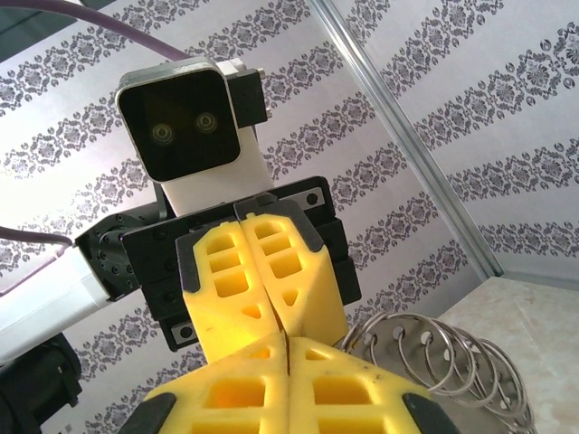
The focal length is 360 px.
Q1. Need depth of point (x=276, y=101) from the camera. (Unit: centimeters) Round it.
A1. approximately 78 centimeters

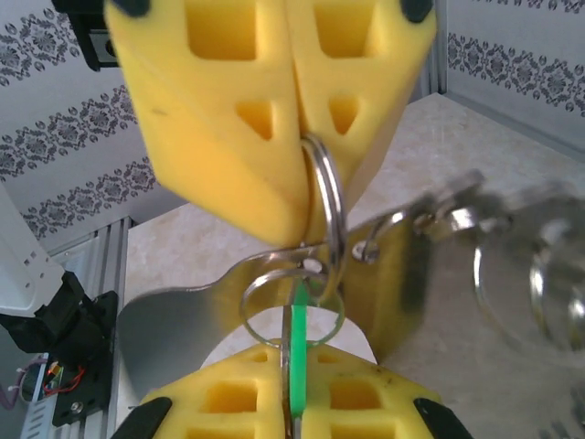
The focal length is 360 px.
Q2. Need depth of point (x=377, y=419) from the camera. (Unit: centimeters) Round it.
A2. approximately 6 centimeters

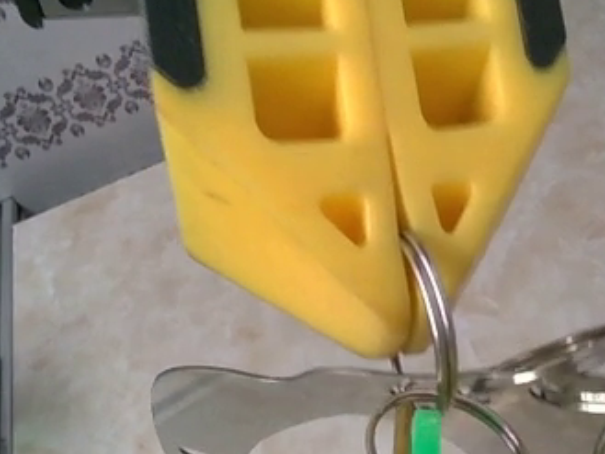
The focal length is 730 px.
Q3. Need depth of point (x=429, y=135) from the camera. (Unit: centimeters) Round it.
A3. approximately 9 centimeters

